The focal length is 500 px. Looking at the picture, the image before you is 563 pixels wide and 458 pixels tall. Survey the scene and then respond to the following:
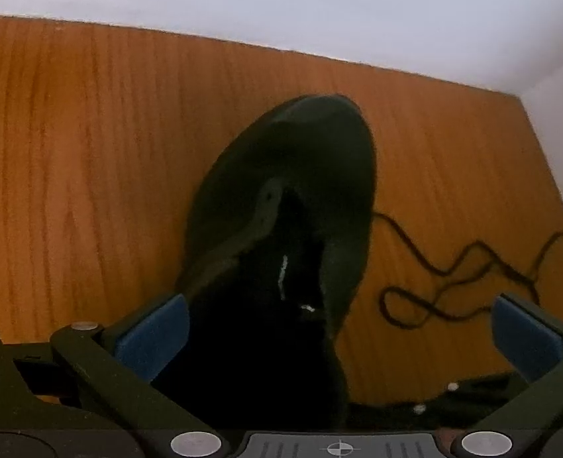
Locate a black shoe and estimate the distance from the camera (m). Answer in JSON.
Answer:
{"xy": [289, 202], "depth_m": 0.257}

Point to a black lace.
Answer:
(446, 272)

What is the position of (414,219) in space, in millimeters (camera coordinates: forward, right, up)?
(417, 115, 7)

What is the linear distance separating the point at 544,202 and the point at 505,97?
5.87 inches

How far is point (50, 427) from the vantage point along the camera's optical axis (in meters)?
0.065

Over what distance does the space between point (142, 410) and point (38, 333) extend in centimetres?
20.5

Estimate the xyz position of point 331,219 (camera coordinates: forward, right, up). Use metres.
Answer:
(0.274, 0.028, 0.005)

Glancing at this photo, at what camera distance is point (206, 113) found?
348mm

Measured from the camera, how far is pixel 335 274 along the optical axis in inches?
10.38

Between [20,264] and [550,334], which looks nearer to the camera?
[550,334]

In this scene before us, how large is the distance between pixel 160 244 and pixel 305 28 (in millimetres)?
215

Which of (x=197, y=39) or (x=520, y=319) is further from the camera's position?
(x=197, y=39)

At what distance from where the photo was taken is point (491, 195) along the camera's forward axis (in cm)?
48.8

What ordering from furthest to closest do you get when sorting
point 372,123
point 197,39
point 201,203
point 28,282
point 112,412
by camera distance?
point 372,123, point 197,39, point 201,203, point 28,282, point 112,412

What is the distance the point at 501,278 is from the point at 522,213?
103 millimetres

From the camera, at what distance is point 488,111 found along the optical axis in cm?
54.4

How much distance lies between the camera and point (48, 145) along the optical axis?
0.923 ft

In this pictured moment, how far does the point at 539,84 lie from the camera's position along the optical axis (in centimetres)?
58.0

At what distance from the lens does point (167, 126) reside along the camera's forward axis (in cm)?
32.8
